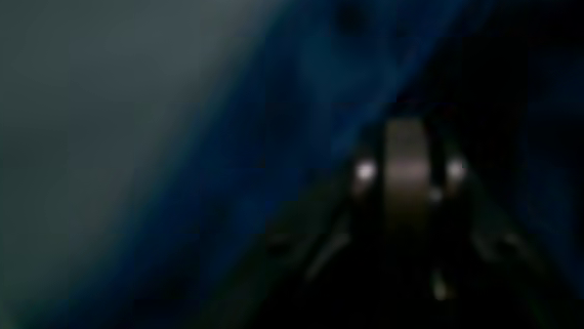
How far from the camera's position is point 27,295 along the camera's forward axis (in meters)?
0.160

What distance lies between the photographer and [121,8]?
0.185 metres

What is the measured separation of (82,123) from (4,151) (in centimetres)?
2.1

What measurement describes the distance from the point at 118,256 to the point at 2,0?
0.283 ft

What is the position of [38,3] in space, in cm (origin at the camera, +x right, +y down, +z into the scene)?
(-7.2, -4.7, 18.7)

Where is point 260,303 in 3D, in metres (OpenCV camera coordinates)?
(-0.004, 0.019, 0.075)

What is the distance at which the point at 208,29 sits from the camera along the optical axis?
0.180m

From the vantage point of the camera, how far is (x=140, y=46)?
180 mm

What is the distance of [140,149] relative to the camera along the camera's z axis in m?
0.170

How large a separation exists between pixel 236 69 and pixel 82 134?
0.046 meters

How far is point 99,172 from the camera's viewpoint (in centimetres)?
16.9

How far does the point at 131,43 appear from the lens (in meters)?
0.181

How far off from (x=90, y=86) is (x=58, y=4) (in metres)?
0.029

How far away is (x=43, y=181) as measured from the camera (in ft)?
0.556

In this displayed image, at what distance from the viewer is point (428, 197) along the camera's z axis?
0.100m

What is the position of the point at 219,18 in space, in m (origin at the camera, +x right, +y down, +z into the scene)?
(-0.020, -0.043, 0.181)

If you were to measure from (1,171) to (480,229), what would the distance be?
0.138 metres
